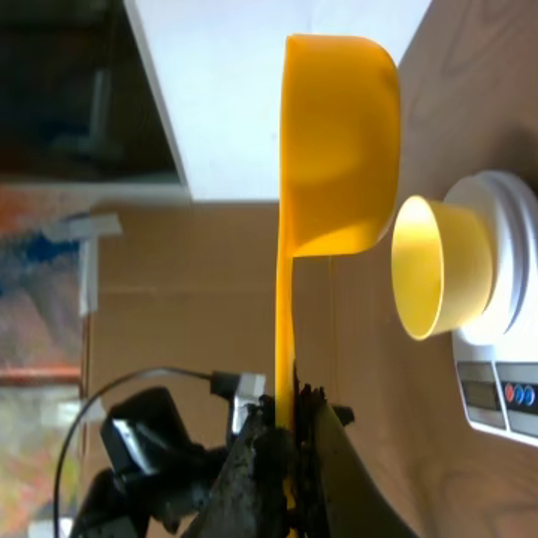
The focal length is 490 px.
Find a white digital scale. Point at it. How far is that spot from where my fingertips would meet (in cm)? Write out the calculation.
Where the fingertips would meet: at (275, 444), depth ≈ 9.5 cm
White digital scale: at (511, 350), depth ≈ 37.2 cm
Ahead = object depth - fingertip depth = 37.2 - 9.5 = 27.7 cm
Right of the fingertips ≈ 18.2 cm
Down from the fingertips ≈ 3.0 cm
Total distance = √(ahead² + right² + down²) = √(27.7² + 18.2² + 3.0²) = 33.3 cm
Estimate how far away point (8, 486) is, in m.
1.085
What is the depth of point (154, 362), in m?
1.149
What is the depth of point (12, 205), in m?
1.192
